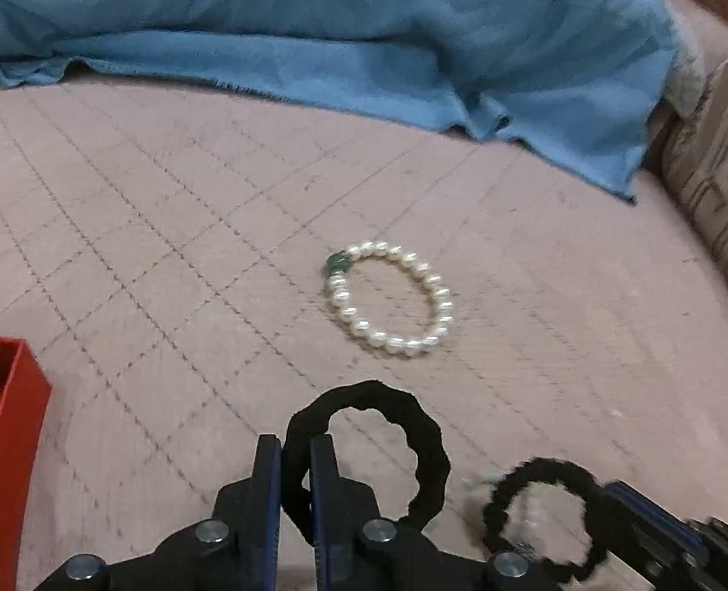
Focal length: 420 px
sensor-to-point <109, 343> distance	0.155 meters
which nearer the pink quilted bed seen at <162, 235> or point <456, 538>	Point <456, 538>
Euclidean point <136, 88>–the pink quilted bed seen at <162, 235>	0.192 meters
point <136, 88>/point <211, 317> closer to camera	Point <211, 317>
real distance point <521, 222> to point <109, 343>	0.284 meters
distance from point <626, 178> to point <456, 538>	0.469 meters
